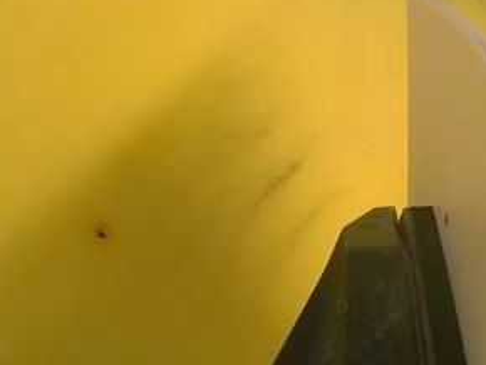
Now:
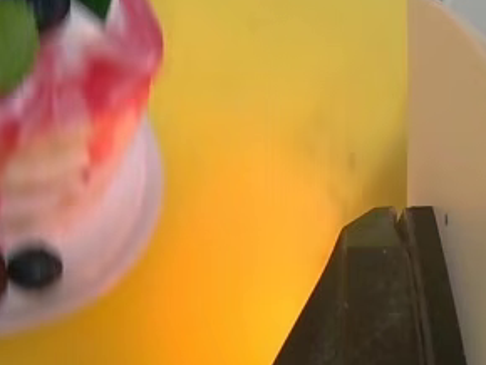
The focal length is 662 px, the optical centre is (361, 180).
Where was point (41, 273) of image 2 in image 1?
out of view
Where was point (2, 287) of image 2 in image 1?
out of view
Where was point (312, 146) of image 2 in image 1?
out of view
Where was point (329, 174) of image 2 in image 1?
out of view
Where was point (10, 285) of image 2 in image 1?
out of view
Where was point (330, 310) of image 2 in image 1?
on the gripper
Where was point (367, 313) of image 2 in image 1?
on the gripper
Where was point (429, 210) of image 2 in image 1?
on the gripper
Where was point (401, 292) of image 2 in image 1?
on the gripper
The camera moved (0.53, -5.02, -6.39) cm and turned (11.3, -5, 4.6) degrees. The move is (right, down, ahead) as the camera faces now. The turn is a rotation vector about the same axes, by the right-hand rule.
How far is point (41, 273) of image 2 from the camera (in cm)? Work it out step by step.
Same point in image 1: out of view, so can't triangulate
Estimated depth ≈ 17.2 cm
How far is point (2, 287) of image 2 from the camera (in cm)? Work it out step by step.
Same point in image 1: out of view, so can't triangulate
Estimated depth ≈ 16.8 cm
